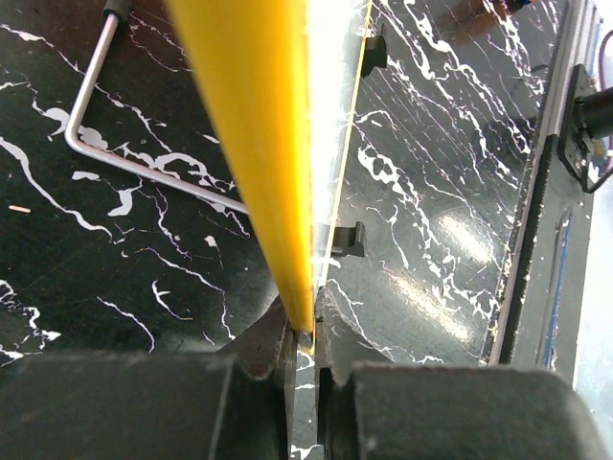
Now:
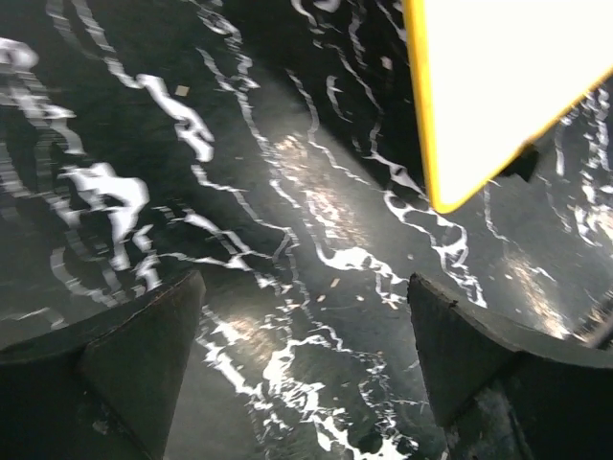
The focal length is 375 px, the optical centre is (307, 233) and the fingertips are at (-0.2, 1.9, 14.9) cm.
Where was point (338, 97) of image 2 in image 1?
[167, 300]
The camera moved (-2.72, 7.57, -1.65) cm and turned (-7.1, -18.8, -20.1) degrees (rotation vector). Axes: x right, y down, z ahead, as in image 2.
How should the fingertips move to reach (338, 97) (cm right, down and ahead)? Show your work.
Match in image 1: (167, 300)
Lens distortion: small
With the camera's turn undone = (167, 300) rotated by (7.1, 18.8, 20.1) degrees = (289, 223)
Shift in y = 223 - 97 = 126 px
Pixels from centre = 223 - 233 = -10 px
Depth = (focal length * move down - pixels from centre * move ahead) / shift = (375 * 7.57 - (-10) * (-1.65)) / 126 = (2838.75 - 16.5) / 126 = 2822.25 / 126 = 22.4 cm
Right of the camera = (x - centre x) * depth / focal length = (338 - 307) * 22.4 / 375 = 1.9 cm
Down from the camera = (y - centre y) * depth / focal length = (97 - 233) * 22.4 / 375 = -8.1 cm
Offset = (right, down, depth) - fingertips = (1.9, -8.1, 22.4) - (-0.2, 1.9, 14.9) = (2.1, -10.0, 7.5) cm
Between the fingers? no
